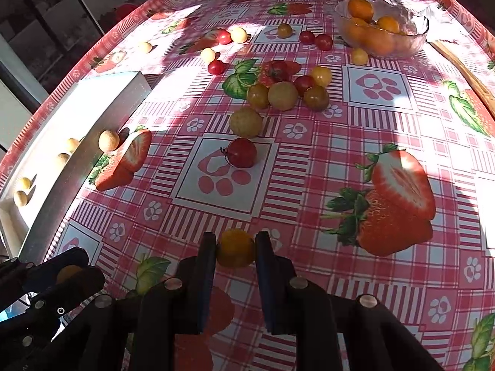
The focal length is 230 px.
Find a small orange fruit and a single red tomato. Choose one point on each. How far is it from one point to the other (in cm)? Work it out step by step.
Small orange fruit: at (236, 249), depth: about 11.4 cm
Single red tomato: at (241, 152), depth: about 16.7 cm
Difference across the image: about 5.5 cm
Depth difference = 16.7 - 11.4 = 5.3 cm
Total distance = sqrt(difference across the image^2 + depth difference^2) = sqrt(5.5^2 + 5.3^2) = 7.6 cm
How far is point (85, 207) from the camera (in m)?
0.21
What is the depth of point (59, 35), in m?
1.23
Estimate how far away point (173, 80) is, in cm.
28.4
